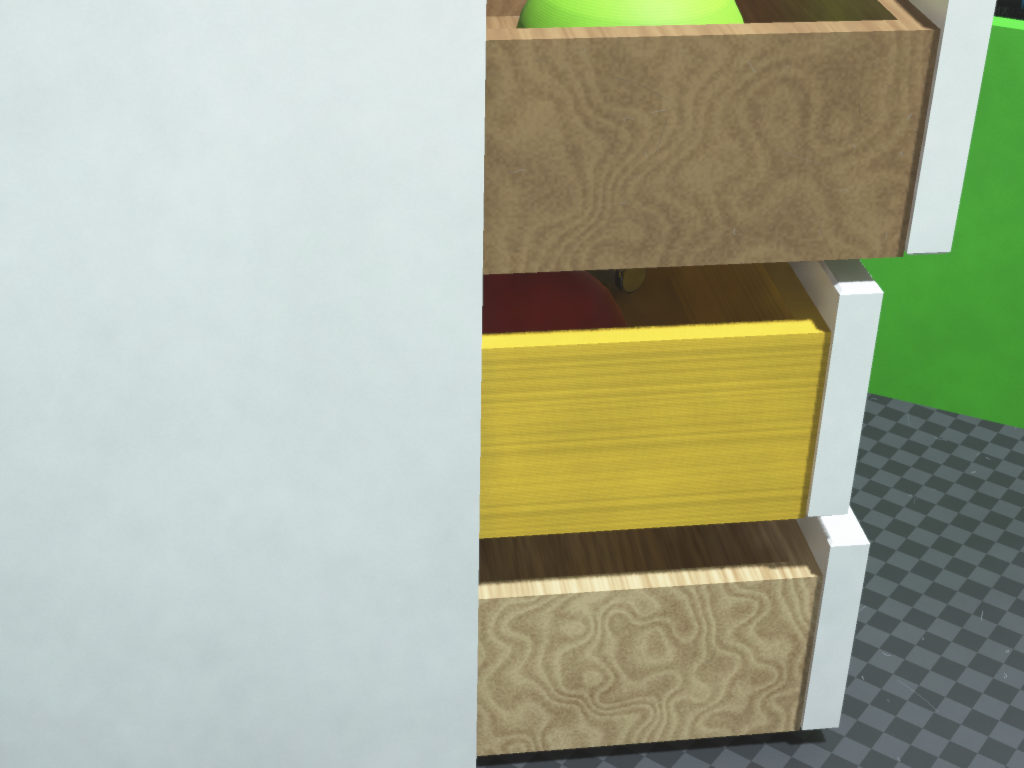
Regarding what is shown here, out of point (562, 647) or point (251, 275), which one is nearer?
point (251, 275)

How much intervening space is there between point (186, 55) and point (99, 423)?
10.0 centimetres

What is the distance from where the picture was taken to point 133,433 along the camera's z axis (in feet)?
1.327

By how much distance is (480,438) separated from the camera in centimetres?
43.3

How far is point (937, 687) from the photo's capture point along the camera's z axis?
53.5 centimetres

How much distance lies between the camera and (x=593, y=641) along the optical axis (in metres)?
0.476

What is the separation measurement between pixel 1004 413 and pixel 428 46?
0.399 m

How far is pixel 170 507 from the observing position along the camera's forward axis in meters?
0.418

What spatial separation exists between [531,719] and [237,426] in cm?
14.5

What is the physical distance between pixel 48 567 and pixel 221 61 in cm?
14.9

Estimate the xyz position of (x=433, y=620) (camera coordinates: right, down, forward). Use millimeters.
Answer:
(-22, 67, 449)

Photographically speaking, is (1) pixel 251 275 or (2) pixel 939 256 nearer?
(1) pixel 251 275

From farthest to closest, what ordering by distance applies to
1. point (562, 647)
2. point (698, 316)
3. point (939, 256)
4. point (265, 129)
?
1. point (939, 256)
2. point (698, 316)
3. point (562, 647)
4. point (265, 129)

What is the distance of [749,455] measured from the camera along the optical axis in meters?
0.448

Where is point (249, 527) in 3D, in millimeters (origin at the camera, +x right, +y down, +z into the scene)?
(-70, 38, 424)

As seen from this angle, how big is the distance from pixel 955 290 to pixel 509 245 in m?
0.315

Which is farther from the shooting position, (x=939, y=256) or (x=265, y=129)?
(x=939, y=256)

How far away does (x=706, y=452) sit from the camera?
446mm

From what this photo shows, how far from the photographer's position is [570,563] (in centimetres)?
57.4

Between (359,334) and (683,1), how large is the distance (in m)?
0.124

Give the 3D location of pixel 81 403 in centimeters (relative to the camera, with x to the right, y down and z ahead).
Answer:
(-10.8, 0.5, 39.8)

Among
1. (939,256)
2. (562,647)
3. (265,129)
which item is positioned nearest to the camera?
(265,129)

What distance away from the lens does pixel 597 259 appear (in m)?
0.410
